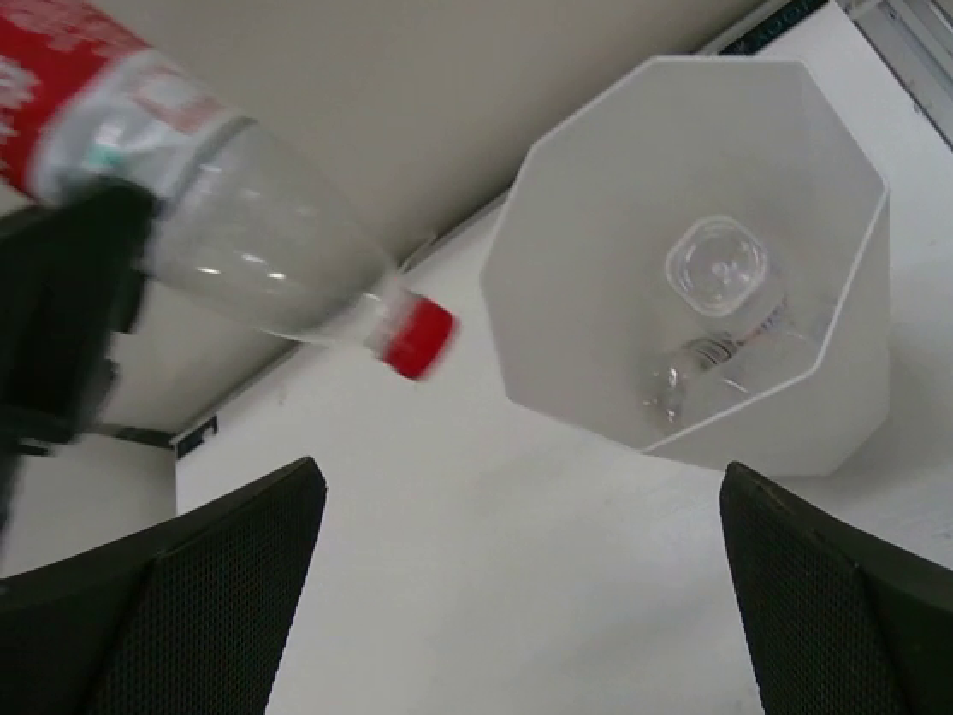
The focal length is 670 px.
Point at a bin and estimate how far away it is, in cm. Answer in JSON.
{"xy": [514, 236], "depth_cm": 41.1}
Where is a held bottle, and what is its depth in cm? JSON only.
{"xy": [257, 236], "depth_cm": 22.1}
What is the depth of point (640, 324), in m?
0.514
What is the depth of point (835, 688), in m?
0.090
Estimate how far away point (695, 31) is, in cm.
72.0
